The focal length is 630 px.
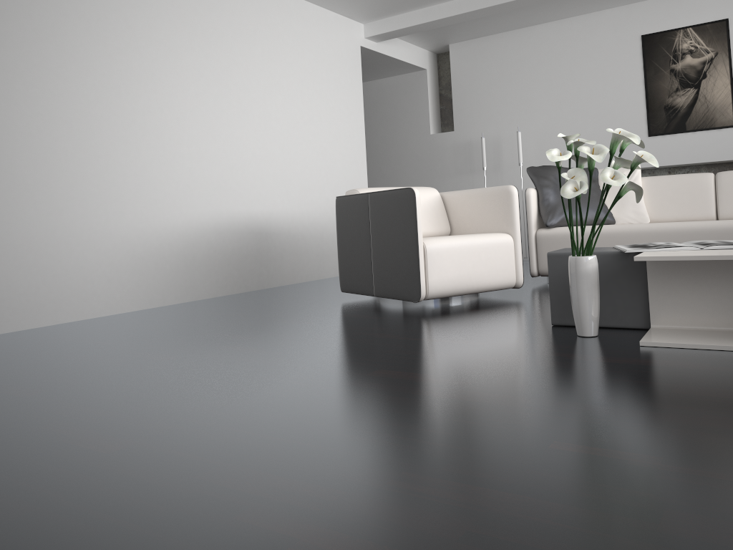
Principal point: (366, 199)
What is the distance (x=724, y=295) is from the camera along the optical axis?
7.65 ft

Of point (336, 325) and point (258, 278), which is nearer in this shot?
point (336, 325)

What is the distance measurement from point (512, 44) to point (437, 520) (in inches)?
255

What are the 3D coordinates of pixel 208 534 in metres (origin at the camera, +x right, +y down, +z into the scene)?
(-0.25, 0.54, 1.02)

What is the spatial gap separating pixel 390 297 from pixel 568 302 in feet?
3.72

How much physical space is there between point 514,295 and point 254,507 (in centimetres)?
289

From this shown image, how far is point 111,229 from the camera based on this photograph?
391 centimetres

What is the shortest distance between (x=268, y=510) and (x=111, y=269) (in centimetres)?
314

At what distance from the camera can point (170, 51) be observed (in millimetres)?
4370

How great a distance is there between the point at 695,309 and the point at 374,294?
1768mm

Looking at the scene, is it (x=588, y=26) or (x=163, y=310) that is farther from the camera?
(x=588, y=26)

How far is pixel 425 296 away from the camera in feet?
11.0

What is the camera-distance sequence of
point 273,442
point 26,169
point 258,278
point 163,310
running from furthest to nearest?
point 258,278 → point 163,310 → point 26,169 → point 273,442

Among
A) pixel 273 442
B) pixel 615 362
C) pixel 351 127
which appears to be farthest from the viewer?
pixel 351 127

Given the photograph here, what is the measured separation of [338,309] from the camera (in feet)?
11.7

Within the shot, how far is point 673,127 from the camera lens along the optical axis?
237 inches

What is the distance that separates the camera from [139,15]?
4.18 m

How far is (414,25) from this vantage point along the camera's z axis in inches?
240

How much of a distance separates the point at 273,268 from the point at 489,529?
422 centimetres

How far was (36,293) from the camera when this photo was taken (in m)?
3.49

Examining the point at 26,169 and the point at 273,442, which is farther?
the point at 26,169

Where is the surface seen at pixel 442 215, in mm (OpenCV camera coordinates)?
(501, 109, 4140)

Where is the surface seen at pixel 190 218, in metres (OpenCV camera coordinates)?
(-1.24, 0.13, 4.42)
